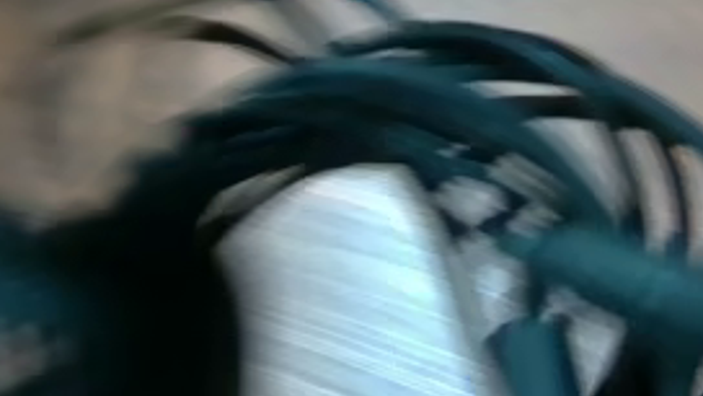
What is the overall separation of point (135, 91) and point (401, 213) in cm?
25.4

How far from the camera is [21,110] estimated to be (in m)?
0.647

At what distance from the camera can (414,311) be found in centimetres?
38.2

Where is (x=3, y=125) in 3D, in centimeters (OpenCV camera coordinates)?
(-26.7, -5.6, 65.1)

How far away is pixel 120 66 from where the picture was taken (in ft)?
1.969

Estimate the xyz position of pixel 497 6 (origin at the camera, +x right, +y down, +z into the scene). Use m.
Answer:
(0.077, -0.100, 0.435)

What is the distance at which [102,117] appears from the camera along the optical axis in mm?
584

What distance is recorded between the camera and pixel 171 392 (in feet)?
0.398

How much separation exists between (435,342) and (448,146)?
26.3 centimetres

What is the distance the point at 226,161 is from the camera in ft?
0.399

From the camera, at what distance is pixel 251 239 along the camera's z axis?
45.7cm

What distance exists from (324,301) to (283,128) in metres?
0.297

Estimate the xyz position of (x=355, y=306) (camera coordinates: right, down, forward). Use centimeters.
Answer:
(0.2, 5.1, 39.9)

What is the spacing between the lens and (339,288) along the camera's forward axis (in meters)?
0.410

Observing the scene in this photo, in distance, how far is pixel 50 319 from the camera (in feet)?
0.356
